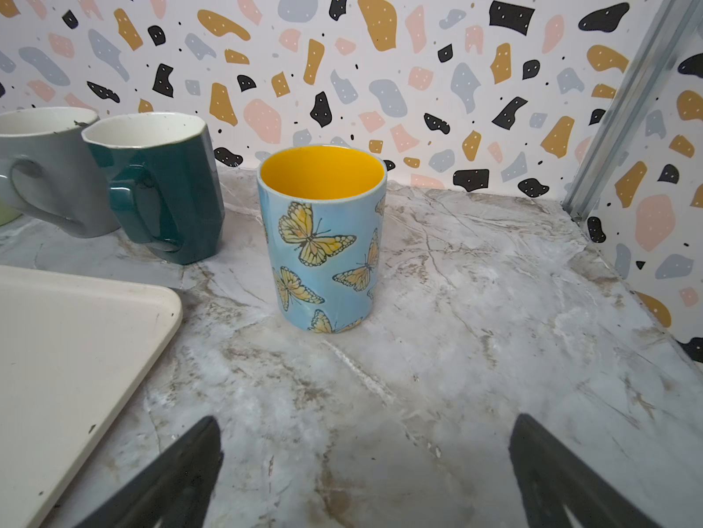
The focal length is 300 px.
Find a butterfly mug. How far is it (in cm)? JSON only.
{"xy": [323, 238], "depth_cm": 17.6}
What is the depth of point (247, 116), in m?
0.45
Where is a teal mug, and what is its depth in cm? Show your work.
Position in the image: (165, 187)
Edge pixels: (109, 199), (218, 175)
Size in the image = sqrt((218 - 109)^2 + (199 - 175)^2) = 112 px
Physical size: about 8.6 cm
Distance from the camera = focal length * physical size / size in the image = 300 * 8.6 / 112 = 23.0 cm
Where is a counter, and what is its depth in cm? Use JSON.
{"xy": [476, 342], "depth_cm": 24.2}
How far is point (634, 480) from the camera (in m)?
0.17
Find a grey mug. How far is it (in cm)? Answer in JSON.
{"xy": [42, 168], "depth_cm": 25.3}
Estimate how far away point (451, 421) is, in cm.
19.4
